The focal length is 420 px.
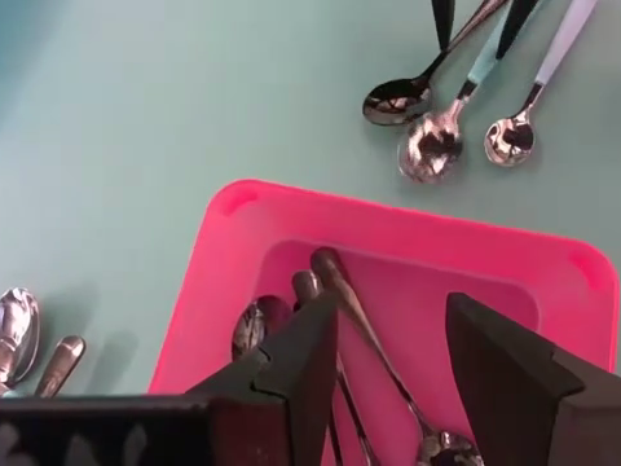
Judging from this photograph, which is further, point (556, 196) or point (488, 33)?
point (488, 33)

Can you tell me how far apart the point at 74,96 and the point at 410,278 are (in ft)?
0.902

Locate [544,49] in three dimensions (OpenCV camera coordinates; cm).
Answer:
(16.3, -12.8, 27.7)

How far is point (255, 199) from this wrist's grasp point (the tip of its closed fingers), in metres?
0.126

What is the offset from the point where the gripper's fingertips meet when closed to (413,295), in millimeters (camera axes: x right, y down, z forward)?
(40, 17, 136)

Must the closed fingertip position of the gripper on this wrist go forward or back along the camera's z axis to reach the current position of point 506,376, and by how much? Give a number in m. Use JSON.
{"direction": "back", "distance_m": 0.039}

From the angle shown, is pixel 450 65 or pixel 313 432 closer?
pixel 313 432

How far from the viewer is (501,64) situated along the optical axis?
27.8 centimetres

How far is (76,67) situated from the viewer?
1.085 ft

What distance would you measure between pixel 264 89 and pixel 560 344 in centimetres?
24.6

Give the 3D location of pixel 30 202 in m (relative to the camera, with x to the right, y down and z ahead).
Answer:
(-0.189, -0.021, 0.304)

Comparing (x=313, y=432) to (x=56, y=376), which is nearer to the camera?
(x=313, y=432)

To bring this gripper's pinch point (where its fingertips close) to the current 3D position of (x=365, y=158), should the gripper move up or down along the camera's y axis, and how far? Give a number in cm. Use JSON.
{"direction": "up", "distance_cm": 6.9}

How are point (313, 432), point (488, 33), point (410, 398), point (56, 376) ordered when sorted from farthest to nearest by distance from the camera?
point (488, 33) > point (56, 376) > point (410, 398) > point (313, 432)

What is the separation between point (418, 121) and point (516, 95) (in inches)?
2.83

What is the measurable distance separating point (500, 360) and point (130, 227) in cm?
26.5

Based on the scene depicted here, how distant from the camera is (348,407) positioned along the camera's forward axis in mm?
233

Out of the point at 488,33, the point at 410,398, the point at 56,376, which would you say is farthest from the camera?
the point at 488,33

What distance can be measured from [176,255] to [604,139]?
0.286 m

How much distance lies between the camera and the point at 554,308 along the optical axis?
21.5cm

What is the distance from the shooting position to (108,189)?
0.297 m

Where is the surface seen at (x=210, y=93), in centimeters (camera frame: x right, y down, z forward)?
(-7.0, -9.9, 30.6)

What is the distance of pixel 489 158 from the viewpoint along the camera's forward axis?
0.258m

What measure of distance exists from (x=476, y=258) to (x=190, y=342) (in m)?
0.151

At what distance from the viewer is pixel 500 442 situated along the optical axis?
72 mm

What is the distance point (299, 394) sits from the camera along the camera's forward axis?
0.212 ft

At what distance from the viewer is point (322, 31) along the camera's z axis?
307 mm
